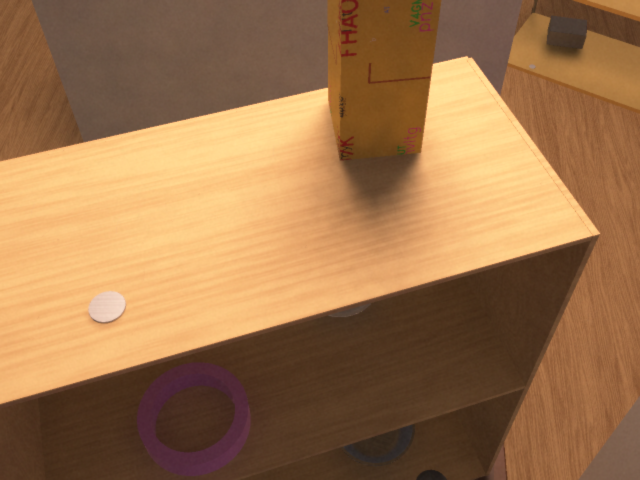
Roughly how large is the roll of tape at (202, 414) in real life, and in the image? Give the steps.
Physical size: about 9.8 cm
Opposite edges: (144, 444), (245, 393)
Size in the image = sqrt((245 - 144)^2 + (444 - 393)^2) = 113 px
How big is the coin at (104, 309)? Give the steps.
Physical size: about 2.4 cm
Opposite edges: (94, 320), (120, 294)
Size in the image = sqrt((120 - 94)^2 + (320 - 294)^2) = 37 px
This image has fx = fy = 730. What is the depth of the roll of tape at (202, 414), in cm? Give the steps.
Distance = focal length * physical size / size in the image = 730 * 9.8 / 113 = 63.3 cm
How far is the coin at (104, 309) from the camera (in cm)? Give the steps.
Distance = focal length * physical size / size in the image = 730 * 2.4 / 37 = 47.4 cm
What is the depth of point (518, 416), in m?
1.651
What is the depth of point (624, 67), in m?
2.386
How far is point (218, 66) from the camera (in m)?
1.103
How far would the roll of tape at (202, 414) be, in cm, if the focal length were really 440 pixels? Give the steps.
Distance = focal length * physical size / size in the image = 440 * 9.8 / 113 = 38.2 cm
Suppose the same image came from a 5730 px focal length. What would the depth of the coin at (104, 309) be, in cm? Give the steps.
Distance = focal length * physical size / size in the image = 5730 * 2.4 / 37 = 371.7 cm
